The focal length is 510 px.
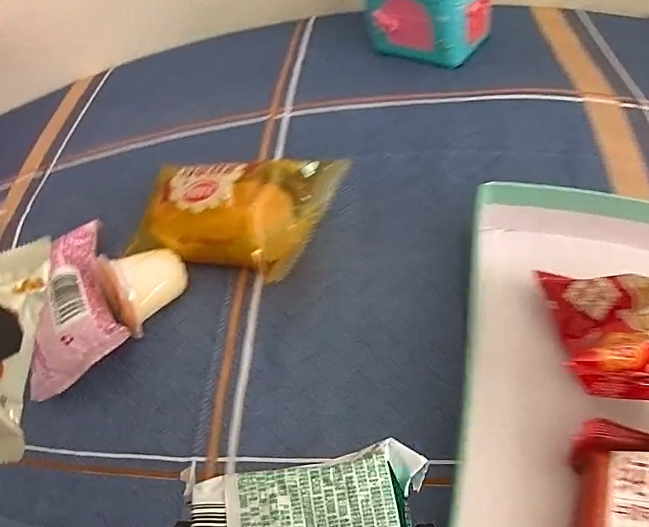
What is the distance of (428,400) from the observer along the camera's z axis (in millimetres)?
204

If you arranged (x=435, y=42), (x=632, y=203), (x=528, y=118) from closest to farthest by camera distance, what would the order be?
1. (x=632, y=203)
2. (x=528, y=118)
3. (x=435, y=42)

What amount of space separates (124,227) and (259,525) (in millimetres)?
254

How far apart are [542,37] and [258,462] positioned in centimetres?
37.1

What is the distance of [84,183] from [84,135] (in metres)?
0.075

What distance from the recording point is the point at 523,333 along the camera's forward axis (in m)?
0.211

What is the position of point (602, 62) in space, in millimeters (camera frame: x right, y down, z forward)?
(205, -165, 324)

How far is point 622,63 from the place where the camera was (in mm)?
322

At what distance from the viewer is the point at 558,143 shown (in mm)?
276

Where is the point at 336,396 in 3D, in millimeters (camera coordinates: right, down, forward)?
(6, 57, 213)

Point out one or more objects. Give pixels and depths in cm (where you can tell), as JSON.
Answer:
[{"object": "green-rimmed tray", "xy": [477, 348]}, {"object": "jelly cup", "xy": [149, 282], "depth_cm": 24.7}]

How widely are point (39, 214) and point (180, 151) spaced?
12.0cm

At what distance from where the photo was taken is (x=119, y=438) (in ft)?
0.727

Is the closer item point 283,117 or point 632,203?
point 632,203

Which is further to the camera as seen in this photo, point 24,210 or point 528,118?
point 24,210

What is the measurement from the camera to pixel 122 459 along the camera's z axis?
215 mm

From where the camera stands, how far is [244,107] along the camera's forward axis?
35.3cm

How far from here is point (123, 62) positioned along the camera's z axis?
0.466 m
